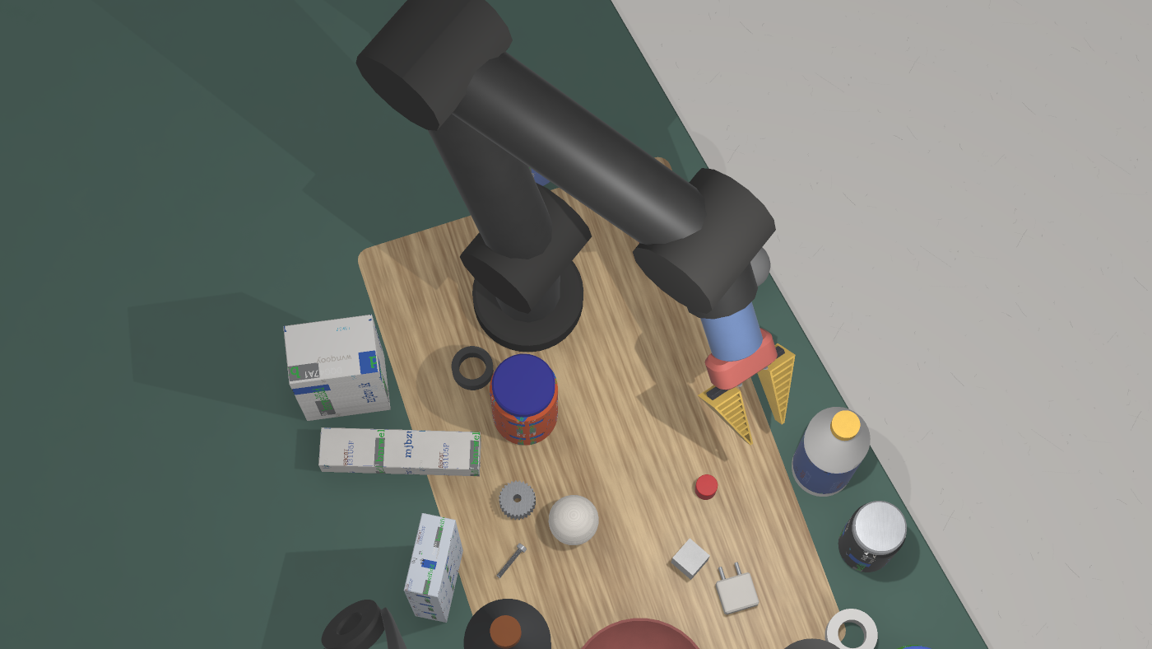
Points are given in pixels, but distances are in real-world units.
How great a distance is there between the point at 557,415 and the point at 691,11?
113.0 centimetres

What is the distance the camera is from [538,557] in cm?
225.6

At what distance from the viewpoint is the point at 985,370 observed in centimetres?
304.4

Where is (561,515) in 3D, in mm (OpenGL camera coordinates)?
(-16, -213, -2217)

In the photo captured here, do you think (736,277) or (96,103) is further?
(96,103)

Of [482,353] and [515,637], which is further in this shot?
[482,353]

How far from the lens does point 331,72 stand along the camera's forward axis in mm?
2429

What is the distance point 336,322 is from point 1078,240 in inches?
55.66

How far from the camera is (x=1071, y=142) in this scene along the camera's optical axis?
3.155m

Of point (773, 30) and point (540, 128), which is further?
point (773, 30)

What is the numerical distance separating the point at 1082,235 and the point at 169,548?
5.139 ft

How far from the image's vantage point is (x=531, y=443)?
2.283 m

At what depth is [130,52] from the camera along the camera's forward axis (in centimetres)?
243.5

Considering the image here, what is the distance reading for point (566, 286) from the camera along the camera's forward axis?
2315mm

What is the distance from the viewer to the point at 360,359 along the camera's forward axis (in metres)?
2.153

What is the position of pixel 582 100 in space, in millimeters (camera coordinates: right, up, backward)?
(8, 273, -2422)

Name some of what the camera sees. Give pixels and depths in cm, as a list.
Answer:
- bottle [830, 451]: 213.0 cm
- box [336, 367]: 215.0 cm

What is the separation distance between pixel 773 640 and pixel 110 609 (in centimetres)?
74.6
